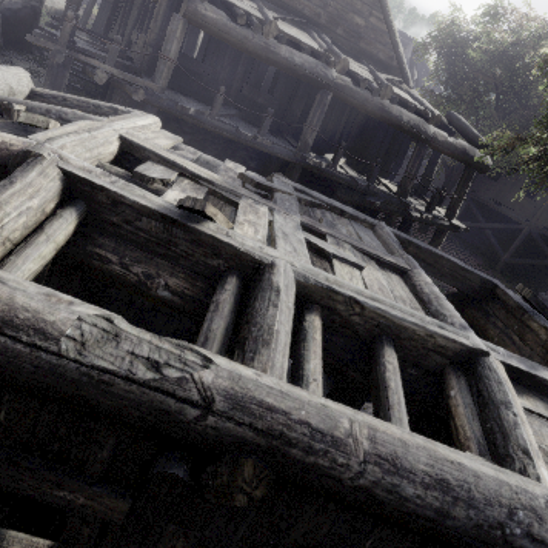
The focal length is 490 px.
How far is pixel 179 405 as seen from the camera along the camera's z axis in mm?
2475

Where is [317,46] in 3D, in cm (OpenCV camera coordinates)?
(115, -623, 1534)

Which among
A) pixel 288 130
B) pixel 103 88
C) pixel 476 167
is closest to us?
pixel 288 130

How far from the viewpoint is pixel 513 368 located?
492 cm

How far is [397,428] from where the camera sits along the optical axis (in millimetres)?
2987

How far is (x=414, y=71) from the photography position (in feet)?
141

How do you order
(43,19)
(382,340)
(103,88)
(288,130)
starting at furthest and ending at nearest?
(43,19) → (103,88) → (288,130) → (382,340)

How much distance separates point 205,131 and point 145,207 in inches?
508

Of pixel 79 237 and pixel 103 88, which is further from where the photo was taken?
pixel 103 88

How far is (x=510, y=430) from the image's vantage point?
4.05m

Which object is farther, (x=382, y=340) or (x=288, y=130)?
(x=288, y=130)

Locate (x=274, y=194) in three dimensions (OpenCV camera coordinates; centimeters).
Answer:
(-2, -109, 742)

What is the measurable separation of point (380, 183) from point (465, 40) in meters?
14.4

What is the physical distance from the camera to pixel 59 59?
40.2ft

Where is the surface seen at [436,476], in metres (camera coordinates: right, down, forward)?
(0.94, 1.18, 2.77)

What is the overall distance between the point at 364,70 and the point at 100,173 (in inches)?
550

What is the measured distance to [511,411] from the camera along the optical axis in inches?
166

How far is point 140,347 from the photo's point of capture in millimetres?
2656

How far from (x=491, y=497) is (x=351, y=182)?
14.6m

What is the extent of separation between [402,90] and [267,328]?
56.0ft

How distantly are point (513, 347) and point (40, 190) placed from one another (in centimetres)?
721

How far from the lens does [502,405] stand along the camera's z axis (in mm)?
4301

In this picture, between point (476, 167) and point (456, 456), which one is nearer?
point (456, 456)
